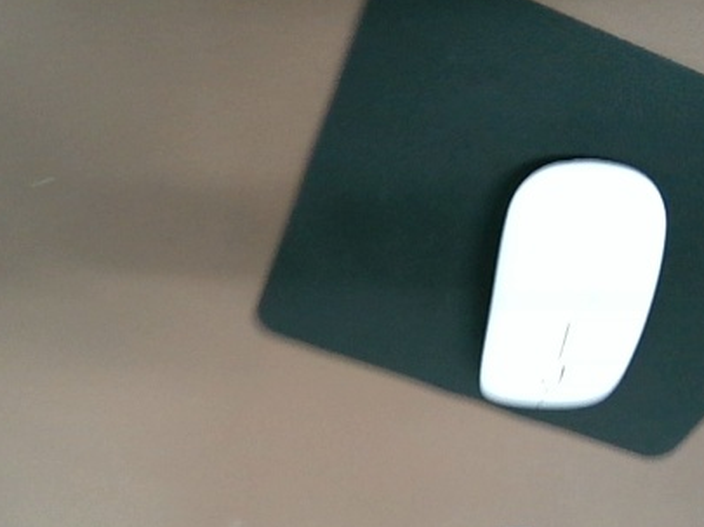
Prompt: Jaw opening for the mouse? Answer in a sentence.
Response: The mouse measures 6 centimeters across.

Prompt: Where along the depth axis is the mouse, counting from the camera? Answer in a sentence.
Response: The mouse lies at roughly 24 centimeters from the camera.

